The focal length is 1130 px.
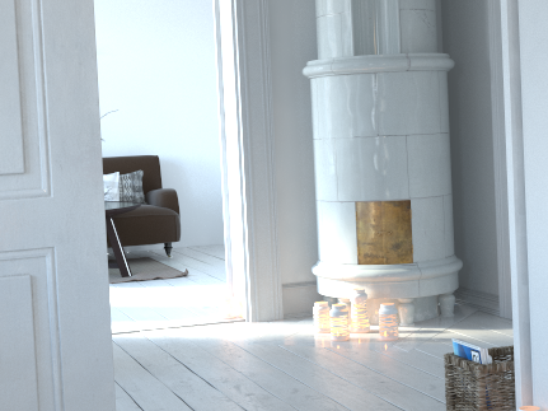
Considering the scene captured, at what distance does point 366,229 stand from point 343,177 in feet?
0.93

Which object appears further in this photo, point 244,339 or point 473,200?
point 473,200

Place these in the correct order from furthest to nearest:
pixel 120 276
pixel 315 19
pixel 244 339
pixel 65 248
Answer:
pixel 120 276 > pixel 315 19 > pixel 244 339 > pixel 65 248

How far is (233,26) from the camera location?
5863mm

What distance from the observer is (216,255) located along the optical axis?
30.2 ft

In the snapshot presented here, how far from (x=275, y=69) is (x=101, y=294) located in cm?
353

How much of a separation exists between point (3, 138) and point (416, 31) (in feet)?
11.4

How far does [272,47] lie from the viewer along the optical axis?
5954mm

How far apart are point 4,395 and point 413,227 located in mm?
3358

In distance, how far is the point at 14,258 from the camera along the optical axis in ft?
8.16

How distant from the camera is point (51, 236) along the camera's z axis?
8.26ft

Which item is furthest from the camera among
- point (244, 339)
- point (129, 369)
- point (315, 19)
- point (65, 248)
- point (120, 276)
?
point (120, 276)

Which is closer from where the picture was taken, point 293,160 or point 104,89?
point 293,160

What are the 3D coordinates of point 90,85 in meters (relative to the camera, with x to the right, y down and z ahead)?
(-0.42, -0.27, 2.55)

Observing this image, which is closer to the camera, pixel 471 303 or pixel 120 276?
pixel 471 303

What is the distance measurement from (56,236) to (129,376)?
233 centimetres

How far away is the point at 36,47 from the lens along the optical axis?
98.0 inches

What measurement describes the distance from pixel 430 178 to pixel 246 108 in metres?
1.03

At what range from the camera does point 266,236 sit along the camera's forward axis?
5936 mm

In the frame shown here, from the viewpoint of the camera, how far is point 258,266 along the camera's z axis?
5.93m

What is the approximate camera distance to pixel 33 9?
2.48 m

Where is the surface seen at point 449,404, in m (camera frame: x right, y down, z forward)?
(0.56, 0.63, 3.63)

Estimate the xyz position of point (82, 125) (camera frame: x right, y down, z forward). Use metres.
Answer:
(-0.43, -0.18, 2.54)
